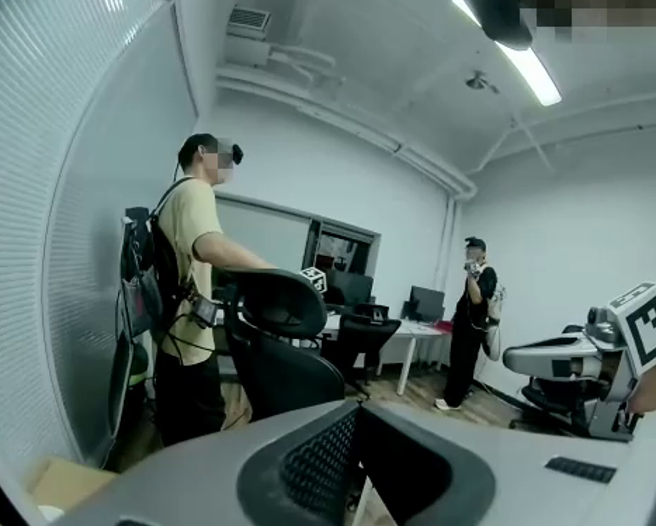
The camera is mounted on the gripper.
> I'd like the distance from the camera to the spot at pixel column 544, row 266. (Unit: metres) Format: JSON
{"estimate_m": 1.76}
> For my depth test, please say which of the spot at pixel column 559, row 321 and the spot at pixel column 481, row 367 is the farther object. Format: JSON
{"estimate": "spot at pixel column 481, row 367"}
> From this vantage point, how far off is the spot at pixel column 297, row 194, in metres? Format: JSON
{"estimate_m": 2.33}
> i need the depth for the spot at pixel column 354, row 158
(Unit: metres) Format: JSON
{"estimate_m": 2.52}
